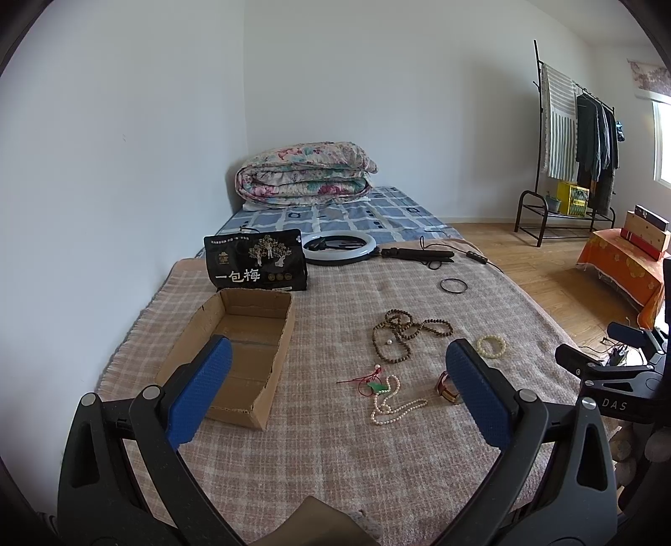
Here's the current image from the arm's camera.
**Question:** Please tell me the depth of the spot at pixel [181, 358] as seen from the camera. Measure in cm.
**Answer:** 35 centimeters

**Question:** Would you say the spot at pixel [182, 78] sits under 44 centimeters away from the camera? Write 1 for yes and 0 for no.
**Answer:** 0

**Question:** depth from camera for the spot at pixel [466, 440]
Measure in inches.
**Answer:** 10 inches

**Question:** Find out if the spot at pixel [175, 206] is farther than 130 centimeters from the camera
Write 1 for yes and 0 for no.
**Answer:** 0

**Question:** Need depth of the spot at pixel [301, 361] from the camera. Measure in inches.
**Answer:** 16 inches

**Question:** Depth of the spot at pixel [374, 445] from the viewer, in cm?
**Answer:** 27 centimeters

